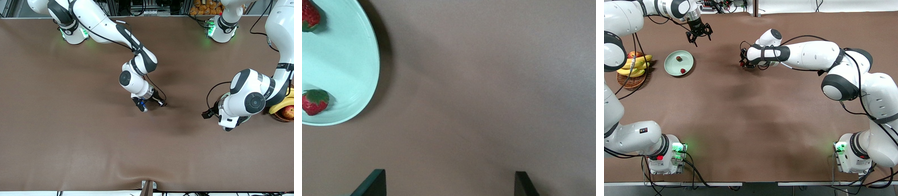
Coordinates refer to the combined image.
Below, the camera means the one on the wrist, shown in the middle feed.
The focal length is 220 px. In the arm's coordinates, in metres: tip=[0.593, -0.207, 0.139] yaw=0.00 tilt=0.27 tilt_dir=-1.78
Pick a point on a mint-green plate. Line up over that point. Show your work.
Mint-green plate: pixel (349, 47)
Spot straight below the gripper: (462, 110)
Gap right in the picture ≈ -0.139 m
Gap up in the picture ≈ 0.087 m
Picture right, in the arm's axes = (cos(yaw), sin(yaw)) = (cos(0.00), sin(0.00)) = (1.000, 0.000)
Picture up, in the arm's axes = (-sin(yaw), cos(yaw)) = (0.000, 1.000)
Move = gap right × picture right + gap up × picture up = -0.139 × (1.000, 0.000) + 0.087 × (0.000, 1.000) = (-0.139, 0.087) m
Goal = tip + move = (0.593, -0.207) + (-0.139, 0.087) = (0.454, -0.120) m
Distance to move = √((-0.139)² + 0.087²) = 0.164 m
Lined up already (within 0.02 m)? 0.164 ≥ 0.02, so no
